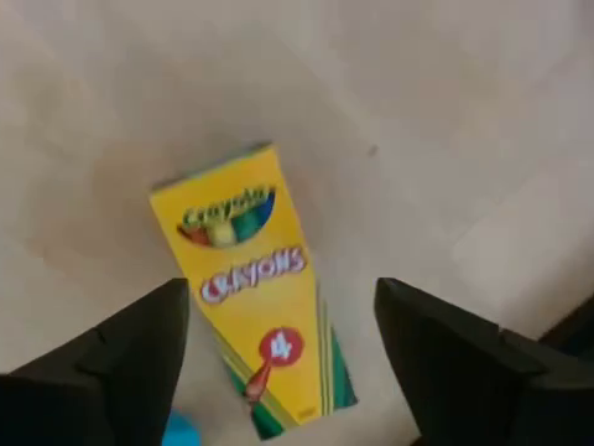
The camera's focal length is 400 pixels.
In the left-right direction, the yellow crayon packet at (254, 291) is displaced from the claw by 0.7 cm left.
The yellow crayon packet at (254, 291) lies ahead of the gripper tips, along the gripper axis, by 1.6 cm.
